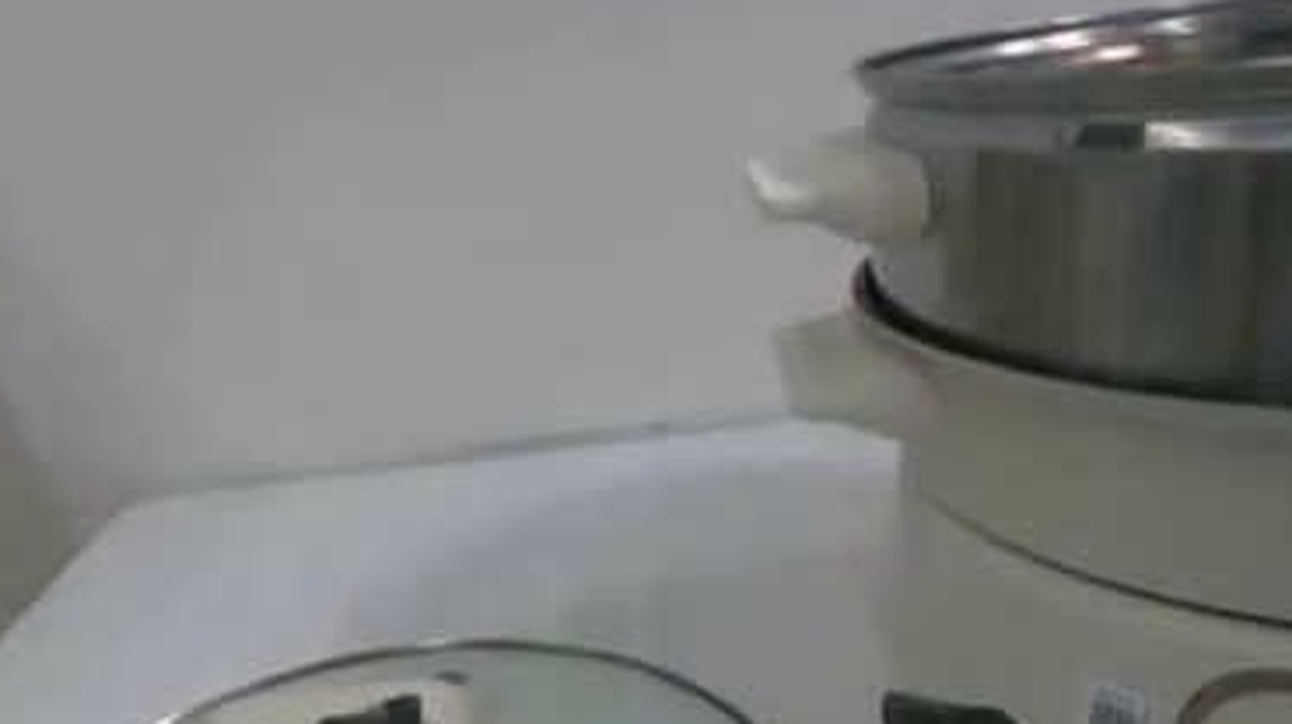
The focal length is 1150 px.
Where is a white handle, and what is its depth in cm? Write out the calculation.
Location: (845, 187)
Edge pixels: (751, 188), (926, 188)
Apparent span = 926 − 751 = 175 px
Real span ≈ 4.9 cm
Depth = focal length × real span ÷ apparent span = 1150 × 4.9 ÷ 175 = 32.2 cm
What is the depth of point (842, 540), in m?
0.539
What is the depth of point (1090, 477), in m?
0.290
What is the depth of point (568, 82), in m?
0.629
